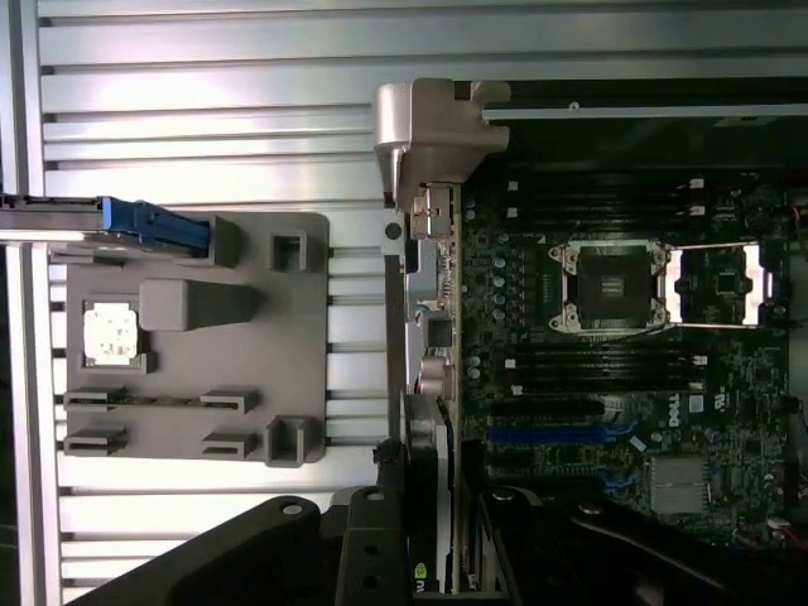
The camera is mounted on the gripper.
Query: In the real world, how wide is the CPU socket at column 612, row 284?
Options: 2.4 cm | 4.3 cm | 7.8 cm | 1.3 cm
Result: 7.8 cm
